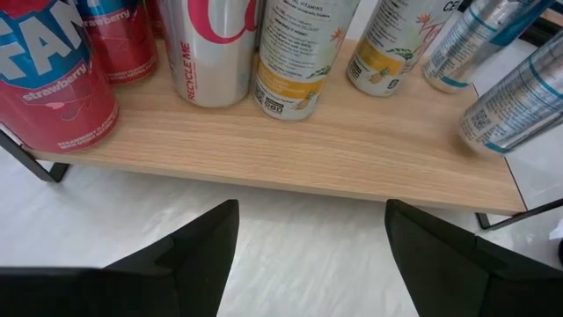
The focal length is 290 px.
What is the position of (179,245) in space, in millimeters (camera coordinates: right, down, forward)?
(-25, 20, 68)

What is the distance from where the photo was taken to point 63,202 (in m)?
0.218

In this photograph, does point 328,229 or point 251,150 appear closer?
point 251,150

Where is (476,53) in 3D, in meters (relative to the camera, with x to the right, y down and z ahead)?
(0.182, -0.102, 0.266)

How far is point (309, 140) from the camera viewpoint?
23.7 centimetres

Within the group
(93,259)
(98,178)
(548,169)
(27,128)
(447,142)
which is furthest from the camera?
(548,169)

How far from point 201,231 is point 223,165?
0.446 ft

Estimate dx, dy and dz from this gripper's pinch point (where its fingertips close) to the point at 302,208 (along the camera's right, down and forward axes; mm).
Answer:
(6, 22, 144)

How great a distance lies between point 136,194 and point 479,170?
30.0 cm

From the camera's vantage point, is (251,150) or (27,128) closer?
(27,128)

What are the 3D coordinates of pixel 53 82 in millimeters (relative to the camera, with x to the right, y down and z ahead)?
(-117, -40, 143)

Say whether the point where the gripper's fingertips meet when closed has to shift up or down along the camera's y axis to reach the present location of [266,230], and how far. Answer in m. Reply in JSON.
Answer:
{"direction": "down", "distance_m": 0.038}

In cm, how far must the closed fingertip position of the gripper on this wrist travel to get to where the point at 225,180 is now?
11.3

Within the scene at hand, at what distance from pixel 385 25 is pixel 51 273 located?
0.250 metres

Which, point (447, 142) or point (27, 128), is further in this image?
point (447, 142)

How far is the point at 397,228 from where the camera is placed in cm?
9.6

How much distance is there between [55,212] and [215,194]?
0.389ft

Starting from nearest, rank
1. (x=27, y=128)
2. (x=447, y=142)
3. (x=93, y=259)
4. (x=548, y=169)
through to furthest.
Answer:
(x=27, y=128)
(x=93, y=259)
(x=447, y=142)
(x=548, y=169)

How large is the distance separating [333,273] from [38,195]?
0.239m

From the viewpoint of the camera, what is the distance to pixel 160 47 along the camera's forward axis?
25.4cm

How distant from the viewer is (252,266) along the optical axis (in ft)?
0.727

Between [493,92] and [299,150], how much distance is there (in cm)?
16.1

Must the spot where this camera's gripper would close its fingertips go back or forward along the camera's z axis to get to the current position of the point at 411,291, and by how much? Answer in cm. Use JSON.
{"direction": "back", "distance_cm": 2.1}

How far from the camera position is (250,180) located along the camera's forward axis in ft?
0.689

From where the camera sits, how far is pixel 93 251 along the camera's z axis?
206 millimetres

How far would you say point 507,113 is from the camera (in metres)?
0.215

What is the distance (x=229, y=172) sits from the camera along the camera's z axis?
208 millimetres
